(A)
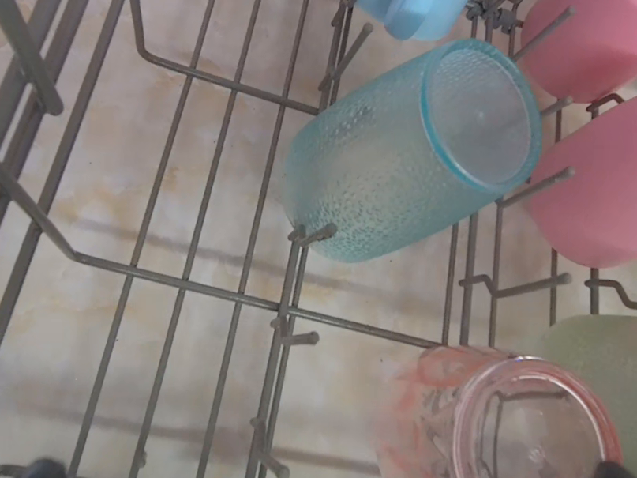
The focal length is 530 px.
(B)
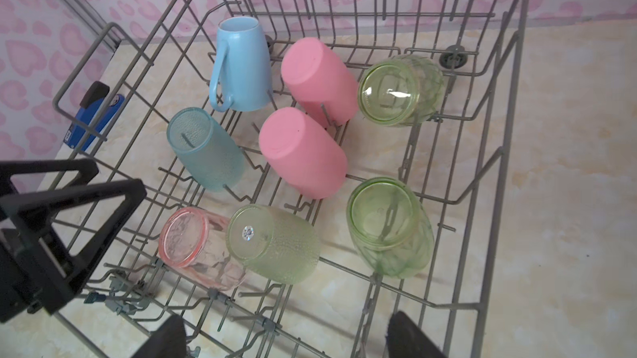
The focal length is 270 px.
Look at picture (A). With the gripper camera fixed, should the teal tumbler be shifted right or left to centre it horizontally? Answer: left
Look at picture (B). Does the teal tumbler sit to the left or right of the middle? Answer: left
